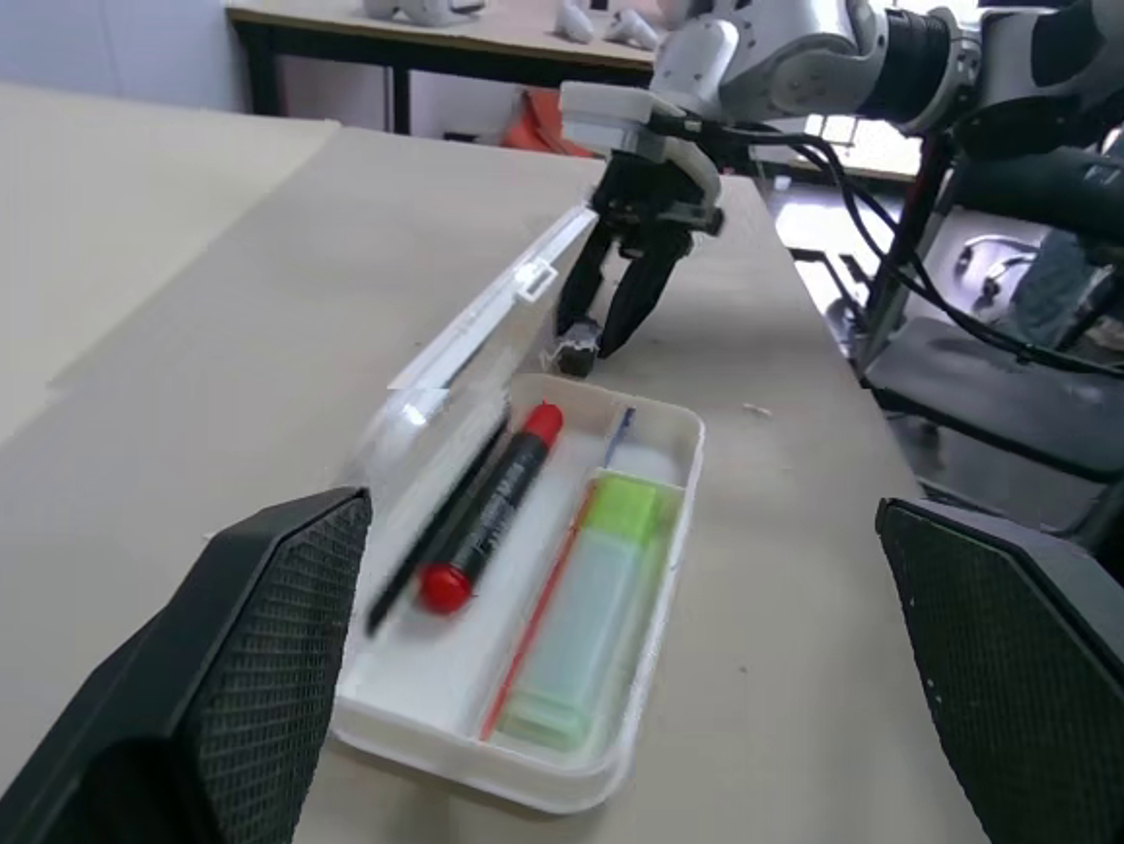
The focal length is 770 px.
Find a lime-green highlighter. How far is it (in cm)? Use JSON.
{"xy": [549, 708], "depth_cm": 21.2}
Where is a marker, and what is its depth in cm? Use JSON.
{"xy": [450, 578], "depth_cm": 24.1}
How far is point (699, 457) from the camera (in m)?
0.313
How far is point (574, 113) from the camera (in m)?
0.364
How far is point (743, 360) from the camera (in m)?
0.418
